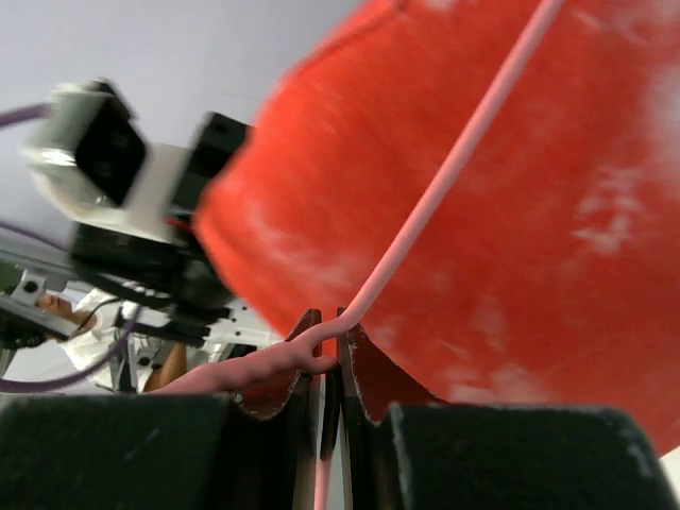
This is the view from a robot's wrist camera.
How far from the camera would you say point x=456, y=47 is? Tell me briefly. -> Roughly 0.143 metres from the viewpoint.
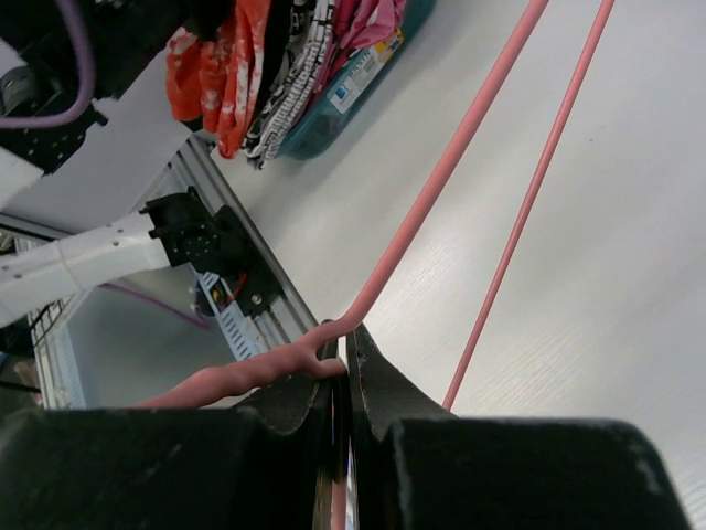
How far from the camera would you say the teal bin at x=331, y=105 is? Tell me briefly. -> Roughly 0.556 metres from the viewpoint.
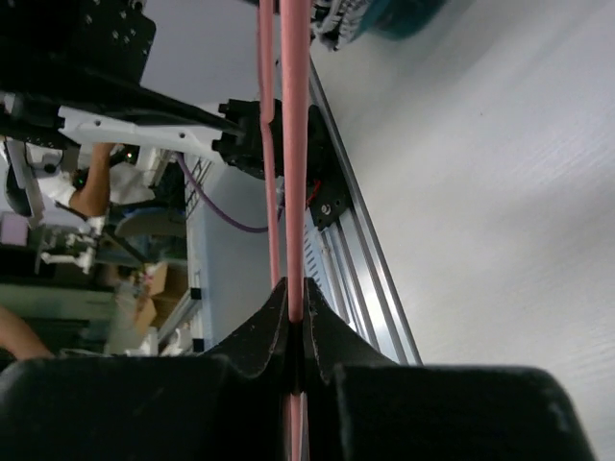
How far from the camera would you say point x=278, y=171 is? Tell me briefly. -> Roughly 0.486 metres from the viewpoint.
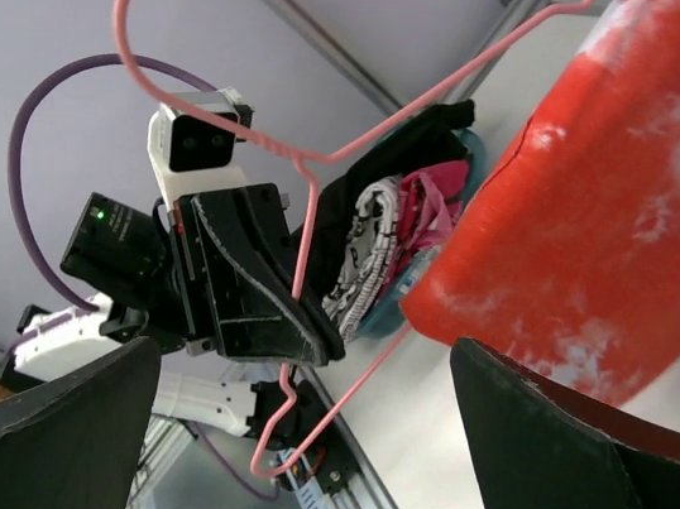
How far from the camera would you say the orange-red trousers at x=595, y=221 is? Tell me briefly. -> Roughly 0.288 metres from the viewpoint.
